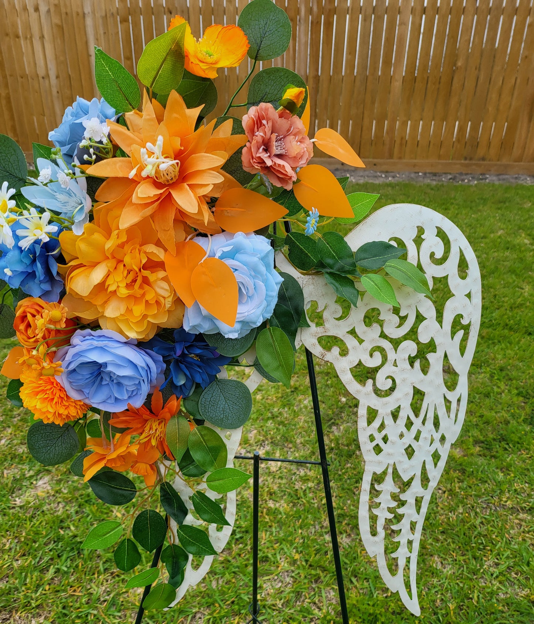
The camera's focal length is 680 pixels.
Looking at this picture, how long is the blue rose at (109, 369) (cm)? Roughly 11.5 centimeters.
